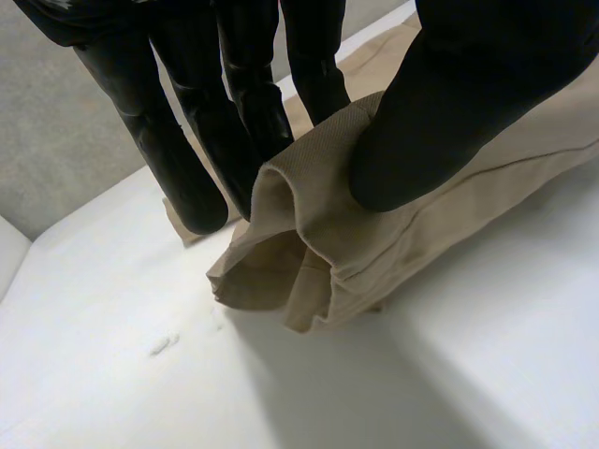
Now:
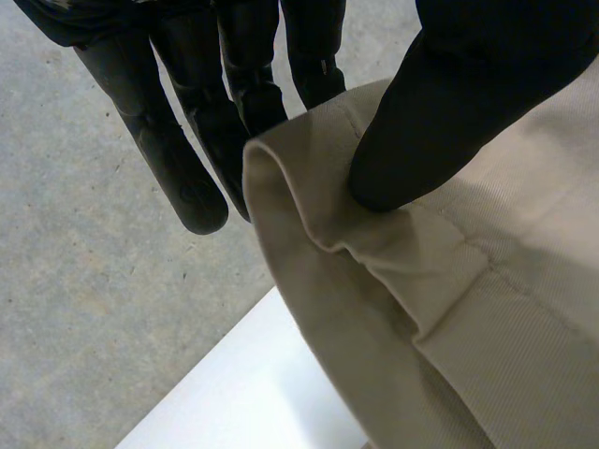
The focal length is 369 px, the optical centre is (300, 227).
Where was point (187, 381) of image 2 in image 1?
[144, 168]
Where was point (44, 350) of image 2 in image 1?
[51, 126]
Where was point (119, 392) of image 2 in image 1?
[98, 166]
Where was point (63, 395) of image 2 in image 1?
[62, 158]
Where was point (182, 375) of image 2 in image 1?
[141, 166]
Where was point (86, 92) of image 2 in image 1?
out of view
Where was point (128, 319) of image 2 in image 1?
[109, 120]
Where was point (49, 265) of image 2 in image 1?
[56, 68]
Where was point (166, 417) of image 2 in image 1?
[129, 184]
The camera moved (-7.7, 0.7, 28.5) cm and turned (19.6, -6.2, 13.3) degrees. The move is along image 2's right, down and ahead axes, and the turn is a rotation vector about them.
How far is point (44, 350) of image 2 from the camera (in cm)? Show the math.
Same point in image 1: (51, 126)
Lens distortion: small
Corrected for the turn = (51, 126) rotated by (-19.6, 6.2, -13.3) degrees = (106, 307)
Parallax in x = 106 - 44 = 62 px
Pixels from centre = 106 - 300 = -194 px
Depth = (focal length * move right - pixels from centre * move ahead) / parallax = (369 * (-7.7) - (-194) * 28.5) / 62 = (-2841.3 - (-5529)) / 62 = 2687.7 / 62 = 43.3 cm
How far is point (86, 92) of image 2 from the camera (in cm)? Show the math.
Same point in image 1: out of view, so can't triangulate
Estimated depth: about 45.5 cm
